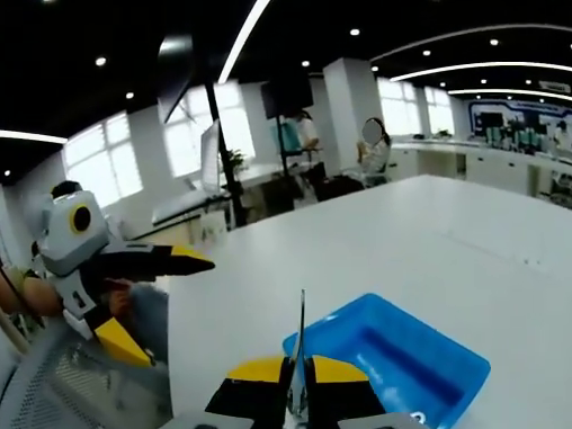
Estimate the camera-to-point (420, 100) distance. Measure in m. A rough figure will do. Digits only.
4.9
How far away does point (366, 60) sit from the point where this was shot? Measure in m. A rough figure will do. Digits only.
3.5
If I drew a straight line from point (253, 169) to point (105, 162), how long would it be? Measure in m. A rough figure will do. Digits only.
2.9
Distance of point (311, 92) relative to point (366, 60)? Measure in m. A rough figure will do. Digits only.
2.8
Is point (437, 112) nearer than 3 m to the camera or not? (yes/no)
No.
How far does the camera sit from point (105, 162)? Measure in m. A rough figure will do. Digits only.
3.3
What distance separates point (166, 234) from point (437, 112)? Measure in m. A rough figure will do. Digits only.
6.9
